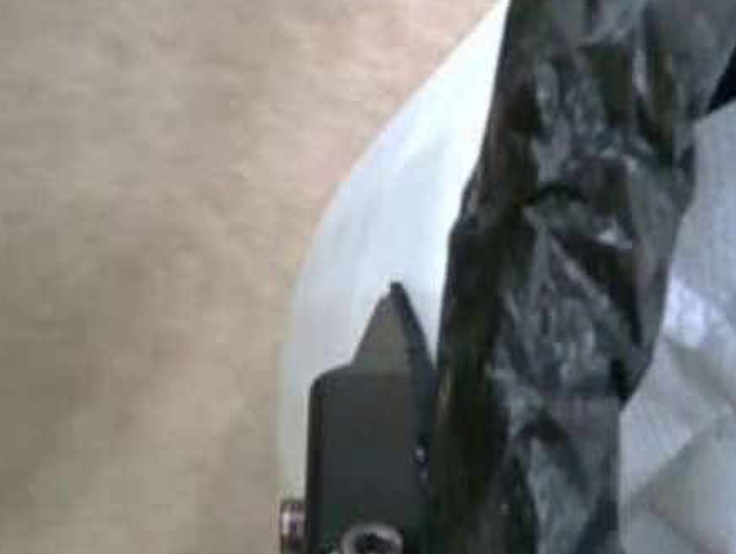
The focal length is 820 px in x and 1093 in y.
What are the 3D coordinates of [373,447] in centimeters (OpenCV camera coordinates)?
(0.1, 1.8, 11.3)

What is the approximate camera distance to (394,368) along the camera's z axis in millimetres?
121

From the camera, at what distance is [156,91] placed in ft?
1.726

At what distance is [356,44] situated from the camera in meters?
0.561

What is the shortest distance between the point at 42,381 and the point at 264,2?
23.3 cm

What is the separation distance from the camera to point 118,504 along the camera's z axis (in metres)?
0.431

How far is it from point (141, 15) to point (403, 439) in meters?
0.454

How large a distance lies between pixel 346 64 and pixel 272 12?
56 millimetres

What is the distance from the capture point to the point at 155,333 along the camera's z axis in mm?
477

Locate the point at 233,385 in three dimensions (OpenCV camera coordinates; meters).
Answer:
(-0.081, 0.049, 0.486)

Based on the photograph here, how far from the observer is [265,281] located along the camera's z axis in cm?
52.0

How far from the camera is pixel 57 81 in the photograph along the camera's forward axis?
1.674 ft

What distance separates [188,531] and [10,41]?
24.9cm

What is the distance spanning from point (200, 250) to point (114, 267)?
0.174 ft

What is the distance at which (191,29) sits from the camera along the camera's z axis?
533mm

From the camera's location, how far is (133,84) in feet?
1.716

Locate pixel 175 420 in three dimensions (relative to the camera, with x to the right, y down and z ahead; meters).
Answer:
(-0.110, 0.062, 0.462)
